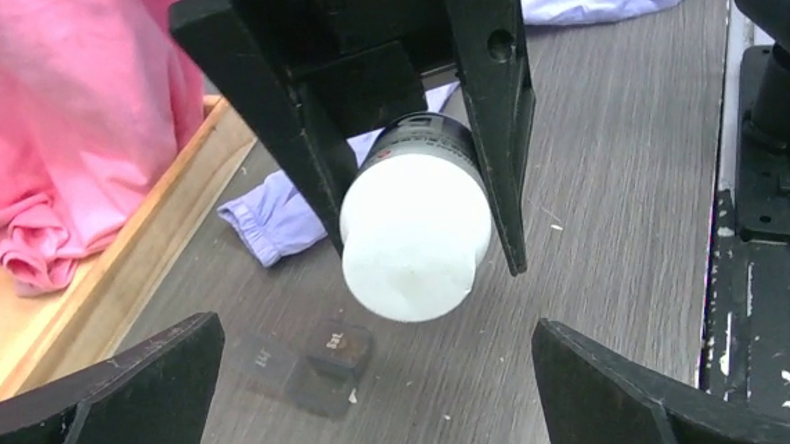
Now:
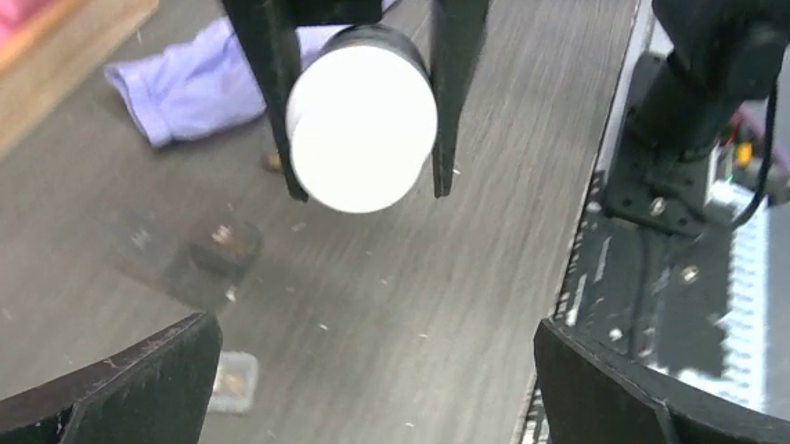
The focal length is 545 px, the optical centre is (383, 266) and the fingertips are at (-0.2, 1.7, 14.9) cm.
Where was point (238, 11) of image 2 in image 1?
[279, 147]
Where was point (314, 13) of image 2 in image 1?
[360, 122]
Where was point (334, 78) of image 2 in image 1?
[376, 188]
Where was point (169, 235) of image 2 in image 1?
[289, 351]
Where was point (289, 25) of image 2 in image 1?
[338, 141]
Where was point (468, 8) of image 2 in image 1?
[495, 87]
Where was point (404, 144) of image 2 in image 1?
[456, 238]
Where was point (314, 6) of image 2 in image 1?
[359, 116]
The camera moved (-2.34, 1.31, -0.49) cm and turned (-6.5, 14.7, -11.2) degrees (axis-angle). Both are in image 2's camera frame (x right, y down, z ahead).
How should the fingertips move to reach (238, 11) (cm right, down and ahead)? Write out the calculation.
In image 1: (279, 147)
Lens distortion: small
Corrected for the turn = (279, 147) rotated by (6.5, -14.7, 11.2) degrees = (153, 32)
Parallax in x = 153 - 238 = -85 px
Pixels from centre = 153 - 383 = -230 px
Depth = (focal length × move right - pixels from centre × move ahead) / parallax = (545 × (-2.34) - (-230) × (-0.49)) / (-85) = (-1275.3 - 112.7) / (-85) = -1388 / (-85) = 16.3 cm
Right of the camera = (x - centre x) × depth / focal length = (238 - 383) × 16.3 / 545 = -4.3 cm
Down from the camera = (y - centre y) × depth / focal length = (11 - 266) × 16.3 / 545 = -7.6 cm
From the fingertips = (right, down, depth) - fingertips = (-4.3, -7.6, 16.3) - (-0.2, 1.7, 14.9) = (-4.1, -9.3, 1.4) cm
Between the fingers? no
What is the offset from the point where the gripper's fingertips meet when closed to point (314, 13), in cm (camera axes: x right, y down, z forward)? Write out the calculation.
In image 1: (360, 122)
Lens distortion: small
Corrected for the turn = (360, 122) rotated by (6.5, -14.7, 11.2) degrees = (250, 30)
Parallax in x = 250 - 314 = -64 px
Pixels from centre = 250 - 383 = -133 px
Depth = (focal length × move right - pixels from centre × move ahead) / parallax = (545 × (-2.34) - (-133) × (-0.49)) / (-64) = (-1275.3 - 65.17) / (-64) = -1340.47 / (-64) = 20.9 cm
Right of the camera = (x - centre x) × depth / focal length = (314 - 383) × 20.9 / 545 = -2.6 cm
Down from the camera = (y - centre y) × depth / focal length = (13 - 266) × 20.9 / 545 = -9.7 cm
From the fingertips = (right, down, depth) - fingertips = (-2.6, -9.7, 20.9) - (-0.2, 1.7, 14.9) = (-2.4, -11.4, 6.0) cm
Between the fingers? no
